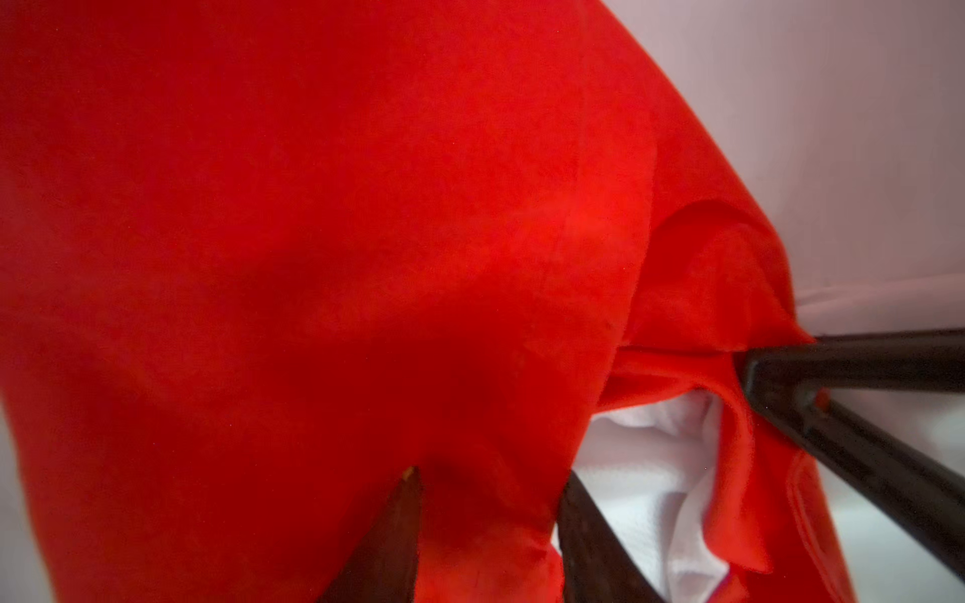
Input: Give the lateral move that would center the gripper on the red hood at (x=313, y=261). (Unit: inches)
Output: left 1.9 in
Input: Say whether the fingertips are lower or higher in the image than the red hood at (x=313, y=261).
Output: lower
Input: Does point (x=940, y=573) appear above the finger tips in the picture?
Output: no
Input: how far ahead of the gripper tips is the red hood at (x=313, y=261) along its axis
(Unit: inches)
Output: 1.1 in
